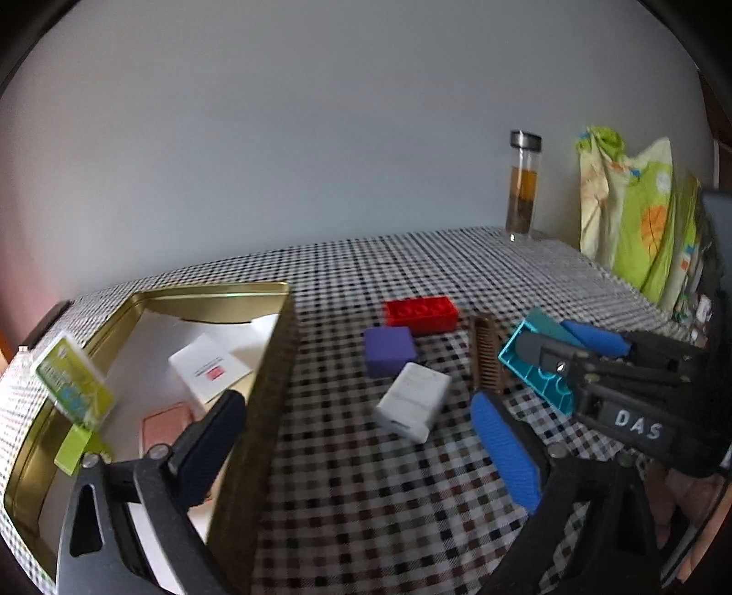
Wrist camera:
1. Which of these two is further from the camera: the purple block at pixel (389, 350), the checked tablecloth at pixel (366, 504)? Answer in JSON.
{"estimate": "purple block"}
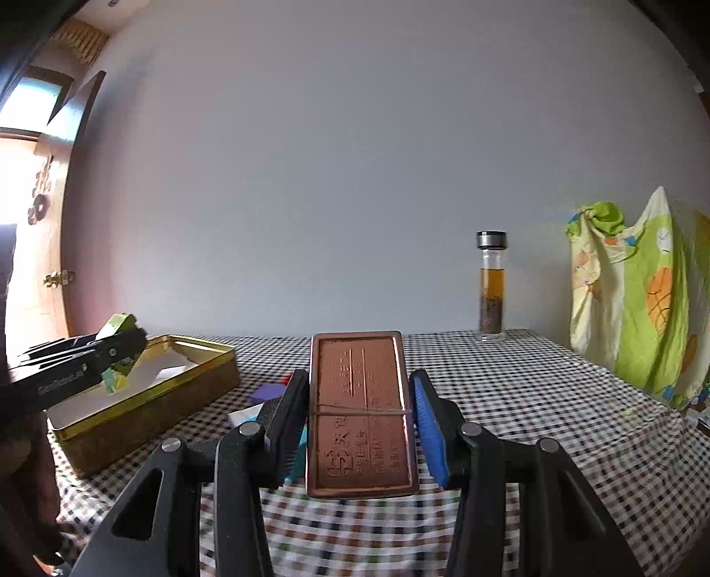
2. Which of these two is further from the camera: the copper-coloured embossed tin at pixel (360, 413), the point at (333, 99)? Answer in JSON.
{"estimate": "point at (333, 99)"}
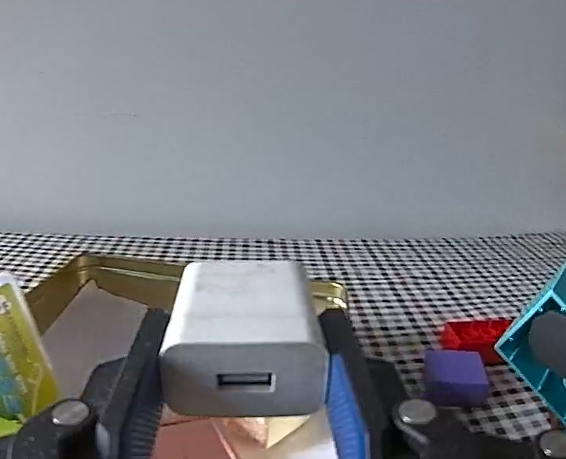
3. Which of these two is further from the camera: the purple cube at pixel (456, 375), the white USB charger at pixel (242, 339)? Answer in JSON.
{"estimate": "purple cube"}
